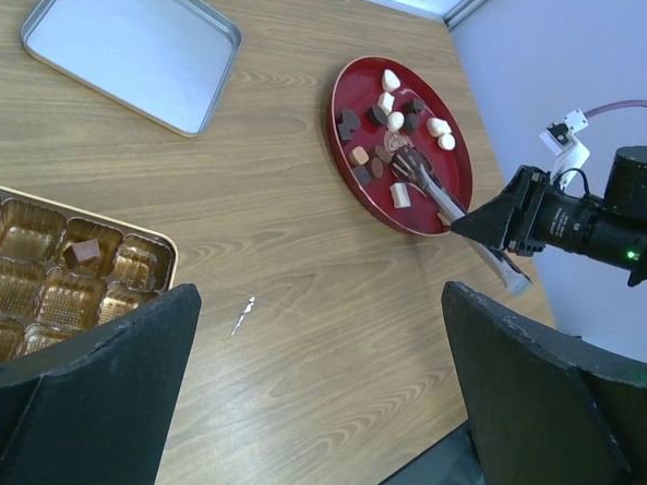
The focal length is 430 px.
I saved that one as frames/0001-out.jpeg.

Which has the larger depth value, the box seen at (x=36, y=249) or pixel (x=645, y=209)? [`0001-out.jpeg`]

I'd go with pixel (x=645, y=209).

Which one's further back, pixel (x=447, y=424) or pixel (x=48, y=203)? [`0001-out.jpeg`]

Pixel (x=447, y=424) sits farther back.

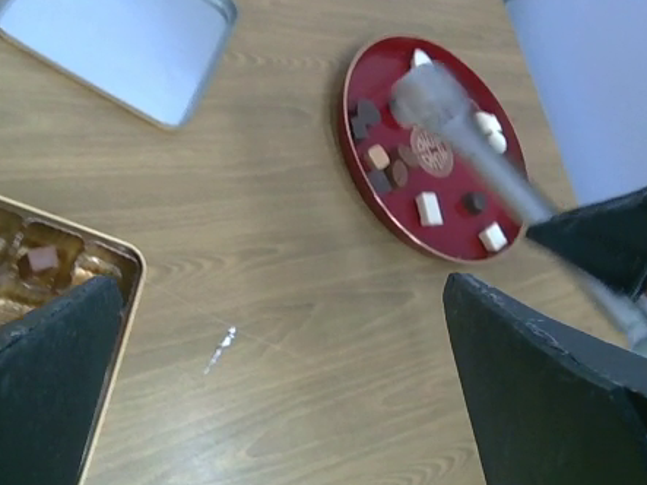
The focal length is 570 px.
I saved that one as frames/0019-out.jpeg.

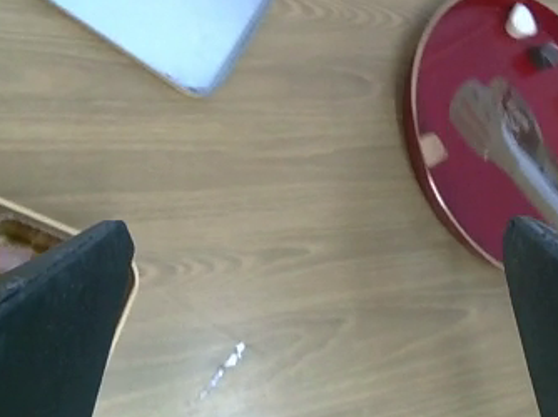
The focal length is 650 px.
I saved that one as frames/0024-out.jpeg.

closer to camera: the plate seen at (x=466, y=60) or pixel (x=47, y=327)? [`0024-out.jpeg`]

It's pixel (x=47, y=327).

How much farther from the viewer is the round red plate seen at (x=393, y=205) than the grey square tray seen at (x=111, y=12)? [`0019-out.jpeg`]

The round red plate seen at (x=393, y=205) is 5.0 inches farther back.

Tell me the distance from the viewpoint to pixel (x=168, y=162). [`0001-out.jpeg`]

It's roughly 17.5 inches from the lens.

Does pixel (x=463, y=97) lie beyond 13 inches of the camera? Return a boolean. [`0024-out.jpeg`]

True

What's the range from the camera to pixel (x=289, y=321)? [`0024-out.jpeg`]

Somewhere near 20.1 inches.

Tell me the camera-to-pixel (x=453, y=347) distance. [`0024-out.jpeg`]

That's 22.7 inches.

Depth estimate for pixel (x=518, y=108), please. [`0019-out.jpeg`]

It's about 34.1 inches away.

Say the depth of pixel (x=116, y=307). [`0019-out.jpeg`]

It's roughly 5.7 inches from the lens.

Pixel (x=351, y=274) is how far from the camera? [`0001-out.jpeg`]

Depth: 21.5 inches.

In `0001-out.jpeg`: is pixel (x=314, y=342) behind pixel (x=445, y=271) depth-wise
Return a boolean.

False

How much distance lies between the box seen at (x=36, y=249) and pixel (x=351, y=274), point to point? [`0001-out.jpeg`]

13.4 inches or so.

